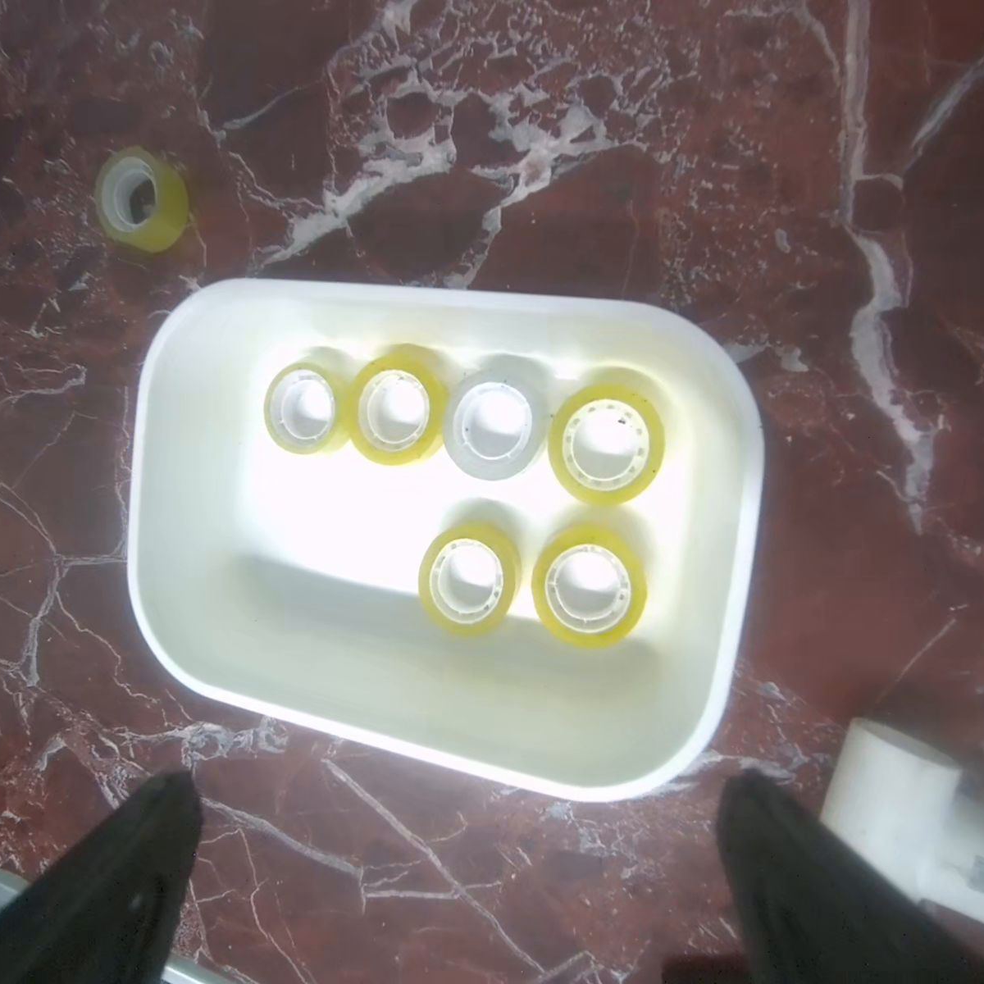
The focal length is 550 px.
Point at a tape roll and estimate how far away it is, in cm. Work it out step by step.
Location: (143, 199)
Opposite edges: (98, 175), (183, 228)
Apparent size = √((183 − 98)² + (228 − 175)²) = 100 px
Physical size ≈ 5.1 cm
Distance from the camera = focal length × physical size ÷ apparent size = 550 × 5.1 ÷ 100 = 28.1 cm
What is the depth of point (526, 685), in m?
0.257
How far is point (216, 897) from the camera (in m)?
0.321
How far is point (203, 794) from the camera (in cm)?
32.0
